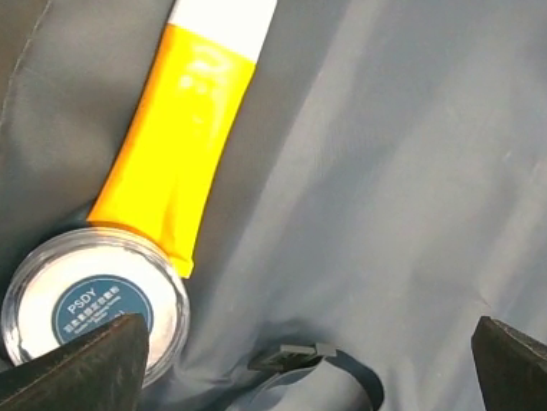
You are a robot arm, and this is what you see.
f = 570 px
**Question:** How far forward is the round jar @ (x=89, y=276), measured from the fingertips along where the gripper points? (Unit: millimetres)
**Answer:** 40 millimetres

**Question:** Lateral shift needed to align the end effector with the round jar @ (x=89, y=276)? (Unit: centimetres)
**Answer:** left: 7.8 centimetres

